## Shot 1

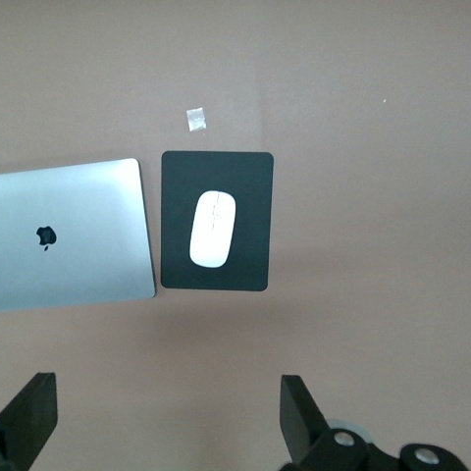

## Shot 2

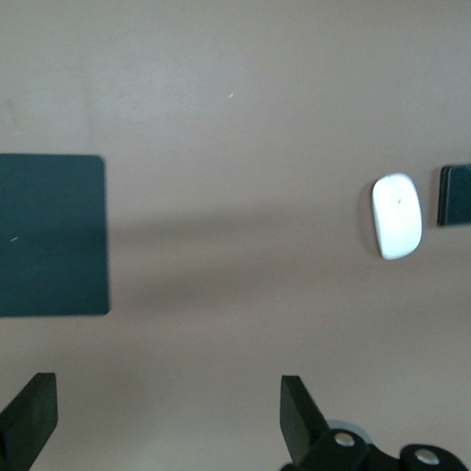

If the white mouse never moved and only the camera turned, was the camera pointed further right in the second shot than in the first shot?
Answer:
no
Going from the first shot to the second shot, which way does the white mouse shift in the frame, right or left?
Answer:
right
